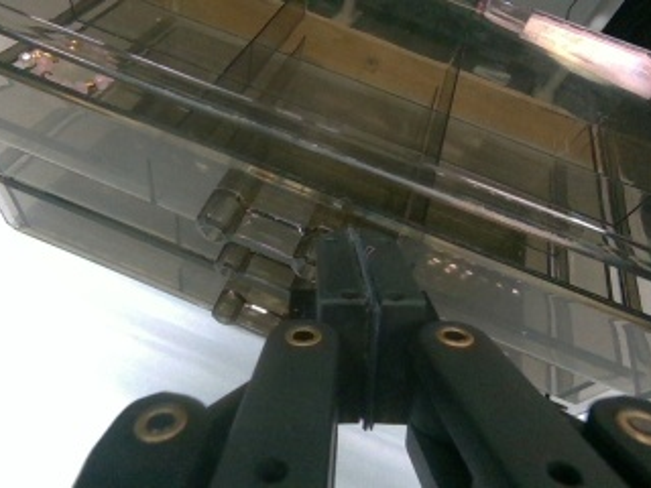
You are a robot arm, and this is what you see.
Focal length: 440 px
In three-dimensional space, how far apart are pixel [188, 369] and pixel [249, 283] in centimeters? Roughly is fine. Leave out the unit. 5
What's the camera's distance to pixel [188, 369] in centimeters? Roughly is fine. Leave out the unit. 17
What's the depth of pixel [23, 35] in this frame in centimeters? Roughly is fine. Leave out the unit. 9
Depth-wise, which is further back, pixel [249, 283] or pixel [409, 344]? pixel [249, 283]
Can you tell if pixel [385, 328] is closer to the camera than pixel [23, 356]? Yes
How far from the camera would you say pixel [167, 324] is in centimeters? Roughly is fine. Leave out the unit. 18
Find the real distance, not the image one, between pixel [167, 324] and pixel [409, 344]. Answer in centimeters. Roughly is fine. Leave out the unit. 13
